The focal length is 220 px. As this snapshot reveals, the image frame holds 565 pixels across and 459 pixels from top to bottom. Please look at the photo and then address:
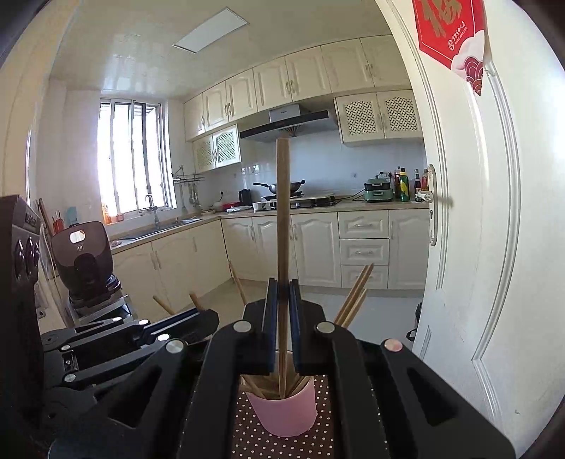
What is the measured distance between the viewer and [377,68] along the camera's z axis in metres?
1.29

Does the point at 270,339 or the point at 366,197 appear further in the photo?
the point at 366,197

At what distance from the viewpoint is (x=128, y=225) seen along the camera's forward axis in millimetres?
1773

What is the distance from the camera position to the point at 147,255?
140.8cm

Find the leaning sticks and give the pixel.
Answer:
(354, 297)

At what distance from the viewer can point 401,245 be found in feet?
4.80

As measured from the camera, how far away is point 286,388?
176 millimetres

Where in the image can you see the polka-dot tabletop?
[283,447]

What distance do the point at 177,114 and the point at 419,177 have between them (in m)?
2.69

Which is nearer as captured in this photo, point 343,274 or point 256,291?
point 343,274

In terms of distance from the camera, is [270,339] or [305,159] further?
[305,159]

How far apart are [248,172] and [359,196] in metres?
1.29

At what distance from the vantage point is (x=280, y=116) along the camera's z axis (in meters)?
1.82

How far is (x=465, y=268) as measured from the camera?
35.2cm

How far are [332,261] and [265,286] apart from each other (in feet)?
2.43

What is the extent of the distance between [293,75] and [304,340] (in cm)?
211.4

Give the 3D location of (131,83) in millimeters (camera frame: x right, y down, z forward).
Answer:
(-1501, -1471, 1414)

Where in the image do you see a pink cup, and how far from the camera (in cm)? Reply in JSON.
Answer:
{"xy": [285, 411], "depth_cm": 16.6}

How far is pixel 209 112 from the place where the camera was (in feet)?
6.94

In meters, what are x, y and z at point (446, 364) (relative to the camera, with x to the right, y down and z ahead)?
(0.417, 0.340, 0.352)
